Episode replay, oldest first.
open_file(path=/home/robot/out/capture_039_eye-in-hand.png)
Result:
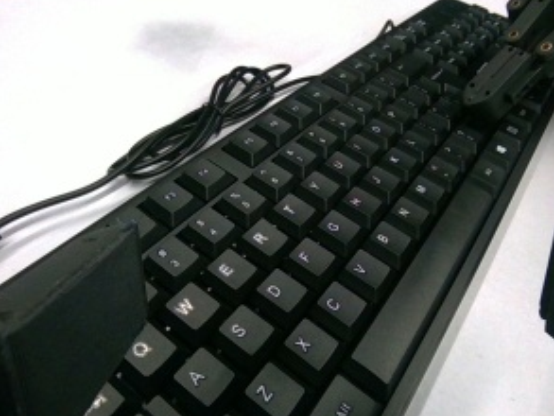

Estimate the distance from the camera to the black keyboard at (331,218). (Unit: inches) That's 6.6 inches.
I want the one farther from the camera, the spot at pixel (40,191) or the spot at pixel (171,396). The spot at pixel (40,191), by depth.
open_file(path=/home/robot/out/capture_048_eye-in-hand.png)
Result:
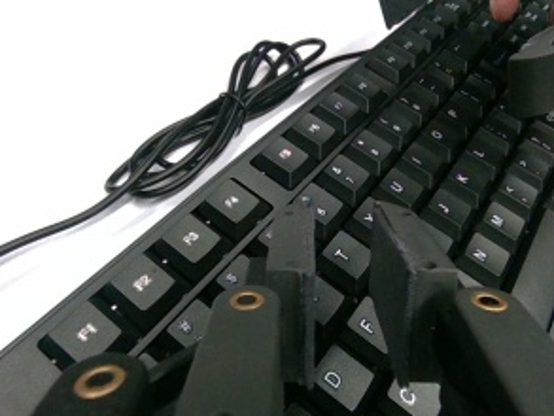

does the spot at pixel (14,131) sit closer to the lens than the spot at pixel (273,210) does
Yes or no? no
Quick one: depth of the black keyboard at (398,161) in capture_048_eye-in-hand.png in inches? 6.3 inches or so.
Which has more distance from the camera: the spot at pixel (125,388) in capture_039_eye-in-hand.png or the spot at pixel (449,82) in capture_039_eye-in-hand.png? The spot at pixel (449,82) in capture_039_eye-in-hand.png, I'd say.
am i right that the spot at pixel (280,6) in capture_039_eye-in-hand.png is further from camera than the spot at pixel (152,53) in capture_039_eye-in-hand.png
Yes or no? yes
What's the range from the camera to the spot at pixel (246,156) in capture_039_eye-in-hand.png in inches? About 7.5 inches from the camera.
